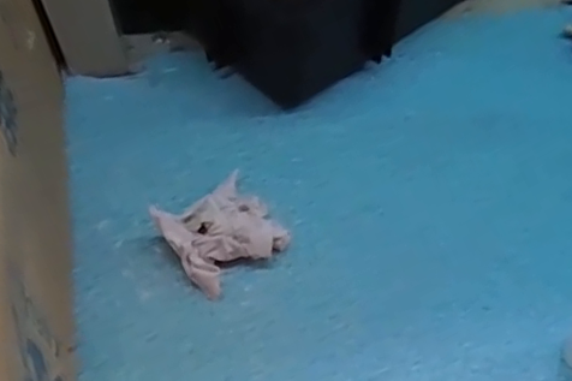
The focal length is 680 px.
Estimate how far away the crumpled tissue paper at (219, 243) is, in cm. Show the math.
Edges: (152, 207), (217, 298)
True size ≈ 6.4 cm
Size in the image = sqrt((217 - 152)^2 + (298 - 207)^2) = 112 px
Distance from the camera = focal length * true size / size in the image = 680 * 6.4 / 112 = 38.9 cm
